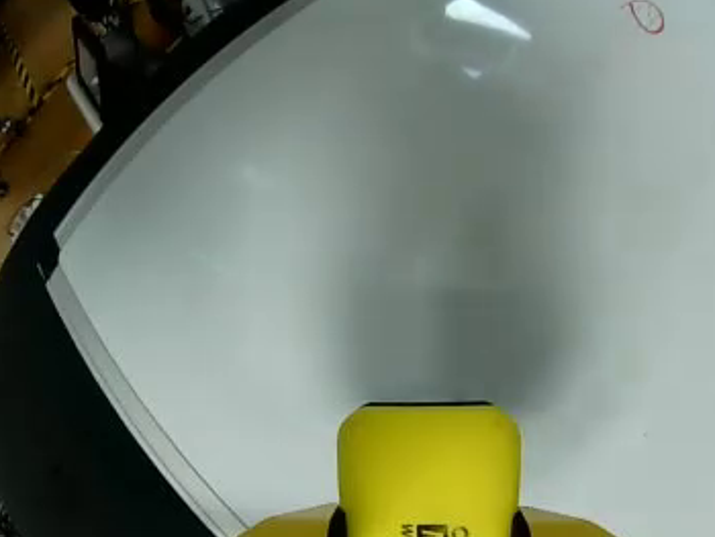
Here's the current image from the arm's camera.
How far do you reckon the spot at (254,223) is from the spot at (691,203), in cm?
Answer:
21.8
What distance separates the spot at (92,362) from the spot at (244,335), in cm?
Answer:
9.9
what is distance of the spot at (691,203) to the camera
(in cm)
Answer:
16.8
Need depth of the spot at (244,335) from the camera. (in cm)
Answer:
19.0
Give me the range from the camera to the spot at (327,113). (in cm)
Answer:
20.8
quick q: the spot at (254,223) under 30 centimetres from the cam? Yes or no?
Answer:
yes
